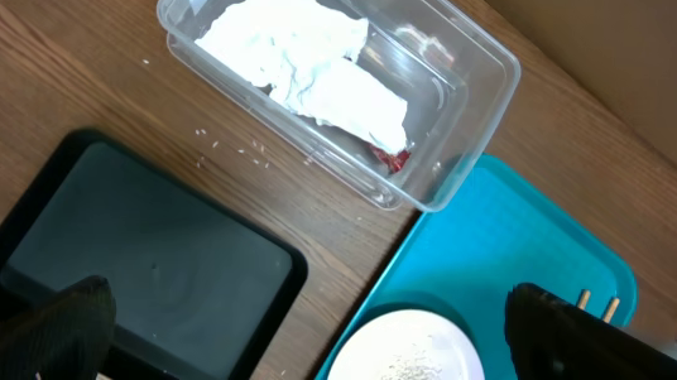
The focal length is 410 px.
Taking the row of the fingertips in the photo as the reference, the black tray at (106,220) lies above it.
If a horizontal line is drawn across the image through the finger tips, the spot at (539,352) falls below it.
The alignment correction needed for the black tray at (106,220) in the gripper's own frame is 21.0 cm left and 17.1 cm down.
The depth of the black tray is 41.5 cm.
